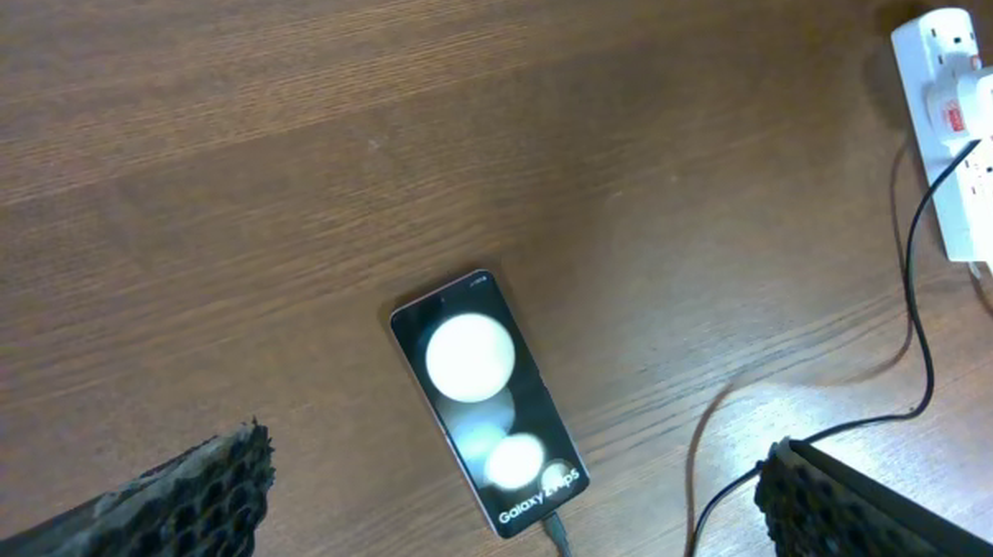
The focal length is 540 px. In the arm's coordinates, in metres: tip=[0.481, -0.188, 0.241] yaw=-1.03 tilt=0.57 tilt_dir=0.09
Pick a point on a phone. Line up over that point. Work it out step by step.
Phone: at (454, 329)
Spot straight below the gripper: (418, 350)
Error right in the image ≈ 0.022 m
Error up in the image ≈ 0.013 m
Image right, in the arm's axes = (cos(yaw), sin(yaw)) = (cos(-1.03), sin(-1.03)) = (0.515, -0.857)
Image up, in the arm's axes = (-sin(yaw), cos(yaw)) = (0.857, 0.515)
Move = error right × image right + error up × image up = 0.022 × (0.515, -0.857) + 0.013 × (0.857, 0.515) = (0.022, -0.012) m
New position = tip + move = (0.481, -0.188) + (0.022, -0.012) = (0.503, -0.200) m
Distance to move = √(0.022² + (-0.012)²) = 0.025 m
Lined up to begin with (within 0.02 m)? 0.025 ≥ 0.02, so no
